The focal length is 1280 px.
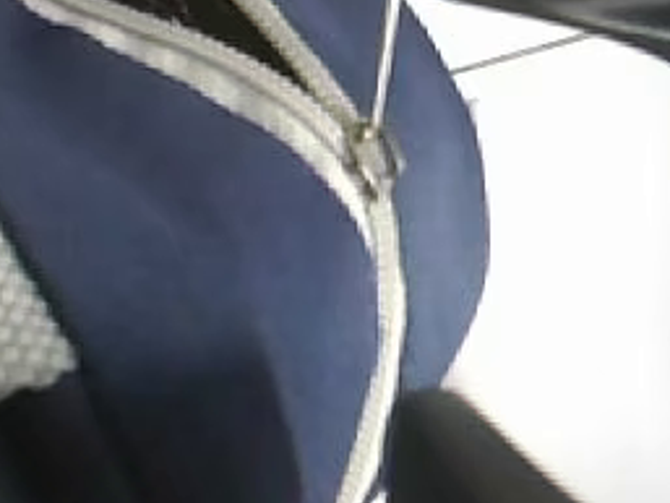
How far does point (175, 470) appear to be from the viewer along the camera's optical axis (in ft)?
0.365

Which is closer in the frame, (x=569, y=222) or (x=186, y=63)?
(x=186, y=63)

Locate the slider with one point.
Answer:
(368, 157)

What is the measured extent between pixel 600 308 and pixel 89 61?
2.177 feet

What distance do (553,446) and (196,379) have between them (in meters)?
0.696

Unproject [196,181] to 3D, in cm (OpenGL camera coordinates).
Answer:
(-1.3, 0.7, -12.0)

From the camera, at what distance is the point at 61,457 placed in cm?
10.8

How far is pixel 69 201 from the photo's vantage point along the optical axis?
11.1 cm

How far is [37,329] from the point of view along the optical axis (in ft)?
0.344

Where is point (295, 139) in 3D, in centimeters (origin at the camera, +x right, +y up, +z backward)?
(-0.4, 1.1, -12.9)

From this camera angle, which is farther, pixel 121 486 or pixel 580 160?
pixel 580 160

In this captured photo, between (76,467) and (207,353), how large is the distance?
0.59 inches

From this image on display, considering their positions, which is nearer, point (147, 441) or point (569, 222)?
point (147, 441)

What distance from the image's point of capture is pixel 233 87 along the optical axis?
12.5 centimetres

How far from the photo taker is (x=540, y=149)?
75.3 centimetres

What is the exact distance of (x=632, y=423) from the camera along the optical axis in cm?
76.8

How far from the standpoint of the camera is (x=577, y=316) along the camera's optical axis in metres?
0.766
